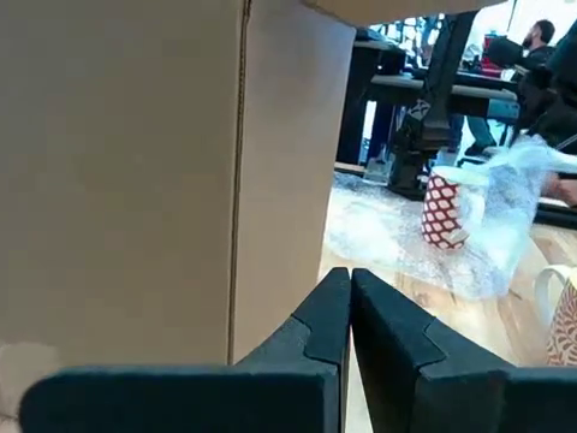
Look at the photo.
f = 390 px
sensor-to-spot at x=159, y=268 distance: 180 mm
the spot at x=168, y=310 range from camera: 189 mm
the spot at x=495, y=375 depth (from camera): 36 mm
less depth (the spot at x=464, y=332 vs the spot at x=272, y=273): the spot at x=272, y=273
